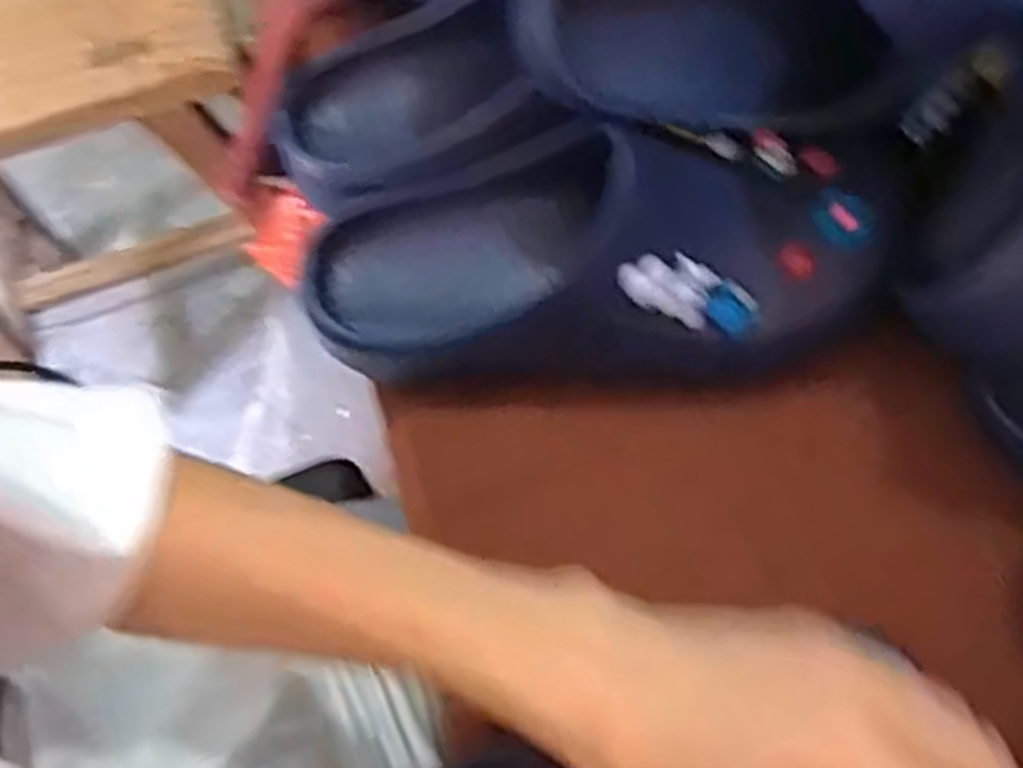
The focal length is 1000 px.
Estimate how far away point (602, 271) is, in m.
0.397
